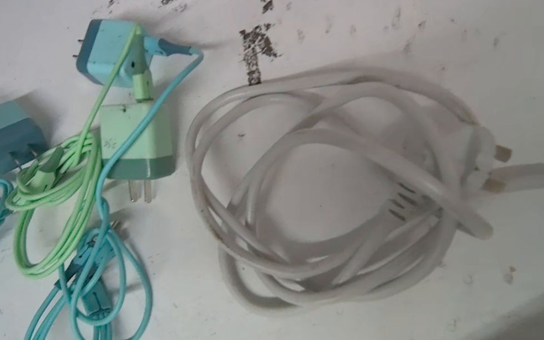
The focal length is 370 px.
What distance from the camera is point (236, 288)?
0.212 m

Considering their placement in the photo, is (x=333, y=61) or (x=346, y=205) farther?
(x=333, y=61)

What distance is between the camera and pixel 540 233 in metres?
0.185

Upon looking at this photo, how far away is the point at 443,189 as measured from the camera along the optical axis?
0.478 ft

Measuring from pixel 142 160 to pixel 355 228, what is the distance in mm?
132

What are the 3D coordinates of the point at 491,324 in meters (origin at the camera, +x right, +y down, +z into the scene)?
(0.103, 0.069, 0.179)

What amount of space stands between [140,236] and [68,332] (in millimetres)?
78

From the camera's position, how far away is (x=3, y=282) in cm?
26.4

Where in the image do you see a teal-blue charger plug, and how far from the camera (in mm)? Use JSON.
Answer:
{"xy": [103, 47], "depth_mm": 264}

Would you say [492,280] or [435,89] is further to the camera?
[435,89]

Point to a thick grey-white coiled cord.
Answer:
[321,187]

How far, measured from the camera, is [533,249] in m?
0.184

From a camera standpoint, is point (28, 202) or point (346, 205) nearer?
point (346, 205)

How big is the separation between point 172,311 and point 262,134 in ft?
0.389

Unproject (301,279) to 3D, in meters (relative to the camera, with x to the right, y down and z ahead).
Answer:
(0.016, 0.057, 0.203)

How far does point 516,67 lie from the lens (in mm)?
211

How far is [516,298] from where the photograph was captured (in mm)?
180

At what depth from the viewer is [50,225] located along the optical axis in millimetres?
266

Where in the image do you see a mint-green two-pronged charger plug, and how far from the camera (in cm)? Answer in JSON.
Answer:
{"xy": [140, 144], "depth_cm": 22.4}

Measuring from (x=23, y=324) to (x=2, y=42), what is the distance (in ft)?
0.811
